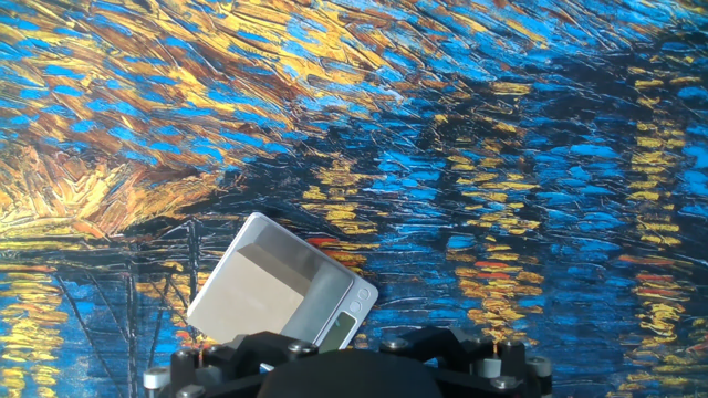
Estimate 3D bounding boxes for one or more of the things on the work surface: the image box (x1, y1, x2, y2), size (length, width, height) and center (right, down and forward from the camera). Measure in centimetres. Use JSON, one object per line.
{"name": "silver digital kitchen scale", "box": [187, 213, 378, 352], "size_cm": [12.3, 8.1, 7.6], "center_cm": [-4.8, 7.5, 38.6]}

